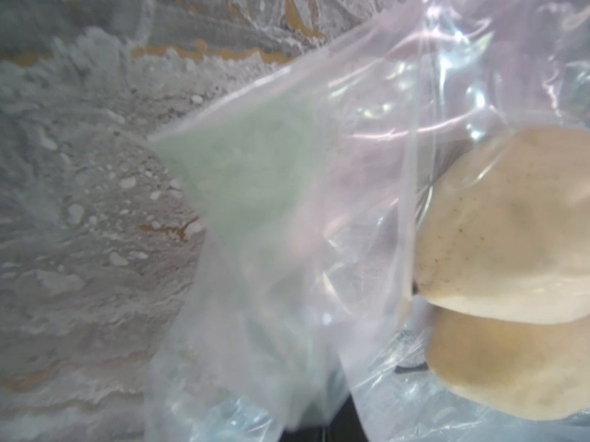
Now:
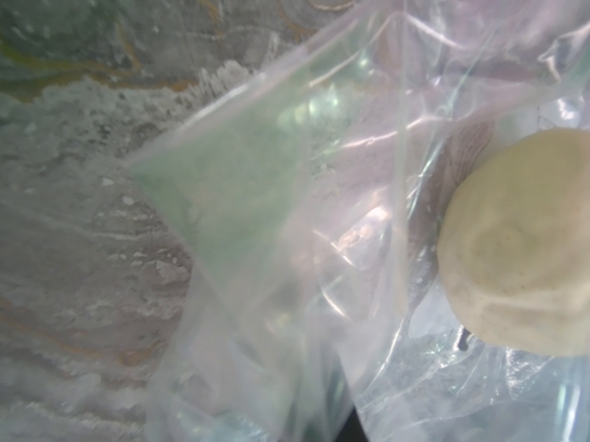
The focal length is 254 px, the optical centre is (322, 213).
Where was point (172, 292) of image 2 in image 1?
[65, 305]
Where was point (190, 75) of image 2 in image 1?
[40, 45]
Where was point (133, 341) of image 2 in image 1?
[22, 364]
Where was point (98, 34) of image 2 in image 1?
out of view
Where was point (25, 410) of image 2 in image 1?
out of view
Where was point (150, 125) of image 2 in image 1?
out of view
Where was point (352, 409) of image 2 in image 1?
on the gripper
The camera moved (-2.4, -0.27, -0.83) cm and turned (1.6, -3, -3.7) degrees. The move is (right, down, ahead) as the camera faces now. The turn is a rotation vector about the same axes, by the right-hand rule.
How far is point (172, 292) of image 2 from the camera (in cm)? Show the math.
In image 1: (65, 305)
Lens distortion: small
Without the rotation = (65, 305) rotated by (-1.6, 3, 3.7) degrees = (83, 293)
Shift in x = 83 - 172 = -89 px
Pixels from centre = 83 - 322 = -239 px
Depth = (focal length × move right - pixels from centre × move ahead) / shift = (254 × (-2.4) - (-239) × (-0.83)) / (-89) = (-609.6 - 198.37) / (-89) = -807.97 / (-89) = 9.1 cm
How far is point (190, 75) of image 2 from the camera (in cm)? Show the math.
In image 1: (40, 45)
Lens distortion: small, but non-square pixels can throw off triangulation
Depth by eye ≈ 7.4 cm
